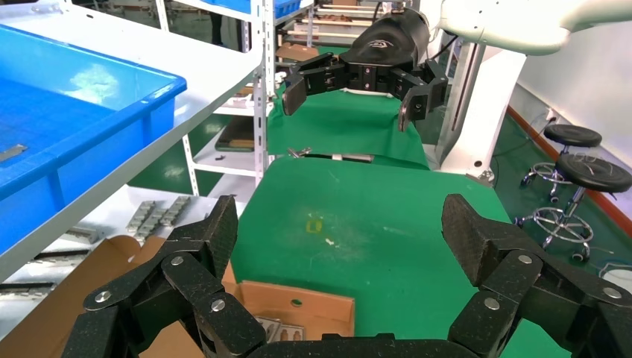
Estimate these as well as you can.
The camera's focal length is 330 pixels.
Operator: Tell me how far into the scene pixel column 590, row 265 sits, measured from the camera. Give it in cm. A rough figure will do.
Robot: 178 cm
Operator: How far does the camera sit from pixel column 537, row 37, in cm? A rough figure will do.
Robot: 51 cm
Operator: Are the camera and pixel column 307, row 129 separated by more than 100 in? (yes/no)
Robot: No
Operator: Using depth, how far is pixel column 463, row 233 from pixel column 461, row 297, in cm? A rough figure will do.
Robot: 49 cm
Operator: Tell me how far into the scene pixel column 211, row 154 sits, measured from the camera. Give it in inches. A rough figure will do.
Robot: 72 in
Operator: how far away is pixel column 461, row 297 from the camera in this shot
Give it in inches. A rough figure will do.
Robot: 22 in
